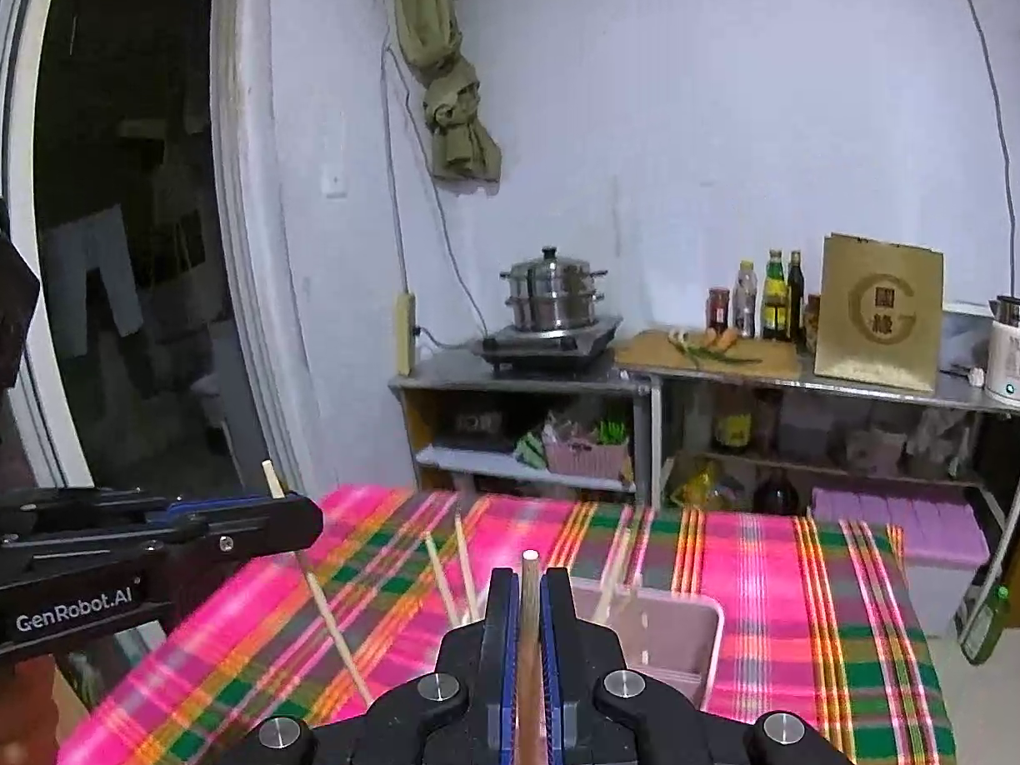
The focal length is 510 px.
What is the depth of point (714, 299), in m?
1.40
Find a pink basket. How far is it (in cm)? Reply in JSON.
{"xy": [570, 458], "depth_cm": 133.1}
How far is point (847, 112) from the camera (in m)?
0.99
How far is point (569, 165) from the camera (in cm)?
143.6
